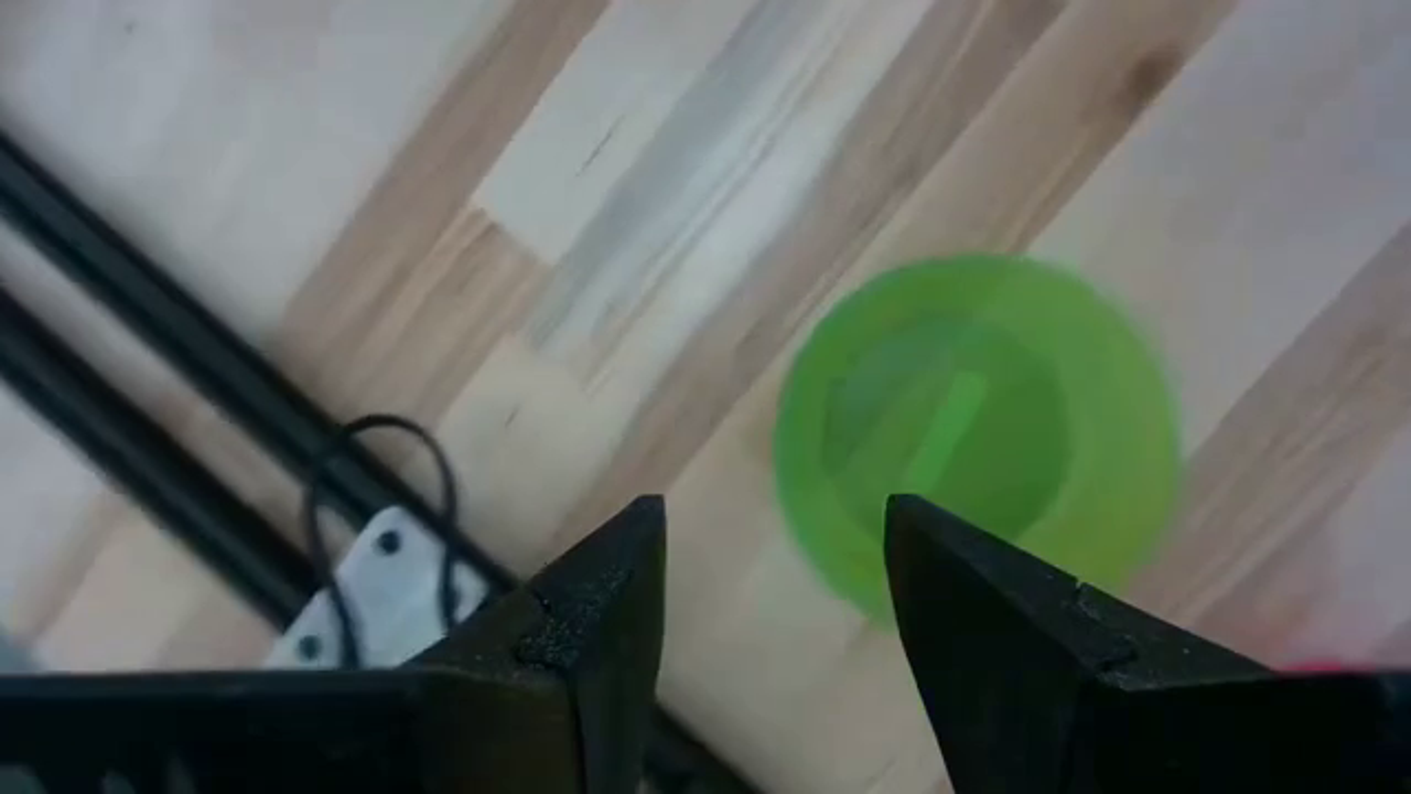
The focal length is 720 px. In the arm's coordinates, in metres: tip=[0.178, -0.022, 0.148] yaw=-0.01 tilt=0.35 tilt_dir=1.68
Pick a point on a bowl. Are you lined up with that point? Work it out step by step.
Bowl: at (977, 431)
Where the gripper would land: (759, 454)
Error right in the image ≈ 0.082 m
Error up in the image ≈ 0.010 m
Image right, in the arm's axes = (cos(yaw), sin(yaw)) = (cos(-0.01), sin(-0.01)) = (1.000, -0.010)
Image up, in the arm's axes = (-sin(yaw), cos(yaw)) = (0.010, 1.000)
Move = error right * image right + error up * image up = 0.082 * (1.000, -0.010) + 0.010 * (0.010, 1.000) = (0.082, 0.009) m
Goal = tip + move = (0.178, -0.022) + (0.082, 0.009) = (0.260, -0.013) m
Distance to move = sqrt(0.082^2 + 0.009^2) = 0.082 m
Lined up (within 0.02 m)? 0.082 >= 0.02, so no
